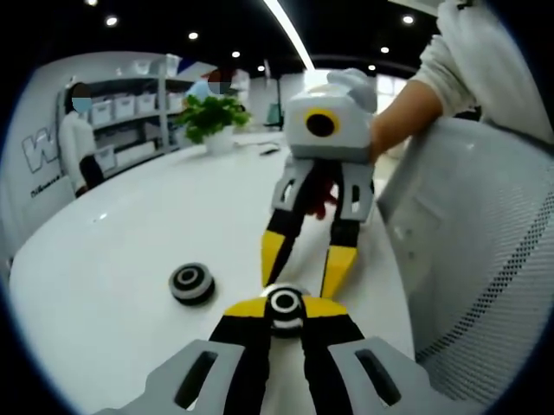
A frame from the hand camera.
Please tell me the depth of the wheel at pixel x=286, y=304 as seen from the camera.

roughly 0.125 metres

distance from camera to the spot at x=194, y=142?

roughly 0.738 metres

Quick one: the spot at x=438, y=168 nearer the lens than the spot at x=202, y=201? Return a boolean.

true

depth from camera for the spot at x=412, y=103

roughly 0.190 metres

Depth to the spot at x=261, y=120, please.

roughly 4.859 metres

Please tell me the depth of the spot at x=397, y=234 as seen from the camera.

roughly 0.248 metres

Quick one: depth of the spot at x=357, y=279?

roughly 0.158 metres

